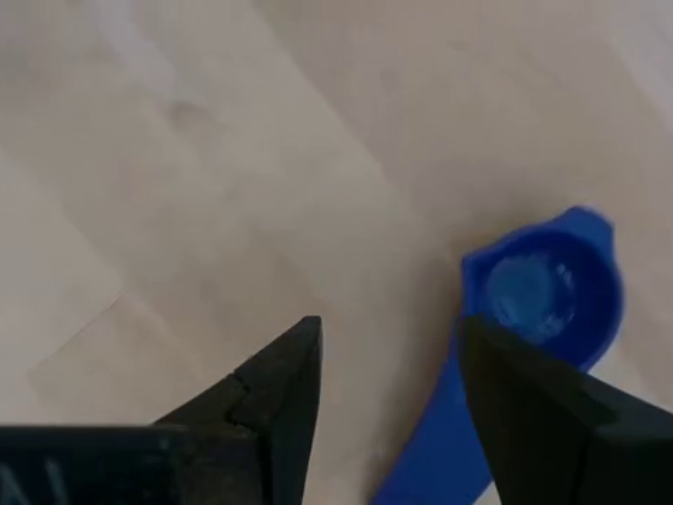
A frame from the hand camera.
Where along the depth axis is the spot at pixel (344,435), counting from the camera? approx. 16.5 cm
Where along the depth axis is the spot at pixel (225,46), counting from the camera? approx. 15.5 cm
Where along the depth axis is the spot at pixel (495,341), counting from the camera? approx. 8.7 cm
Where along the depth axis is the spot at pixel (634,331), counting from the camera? approx. 17.3 cm
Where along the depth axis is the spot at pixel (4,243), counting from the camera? approx. 15.2 cm
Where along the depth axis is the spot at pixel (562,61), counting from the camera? approx. 16.6 cm
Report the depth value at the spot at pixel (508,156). approx. 16.6 cm
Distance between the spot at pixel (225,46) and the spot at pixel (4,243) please approx. 9.9 cm
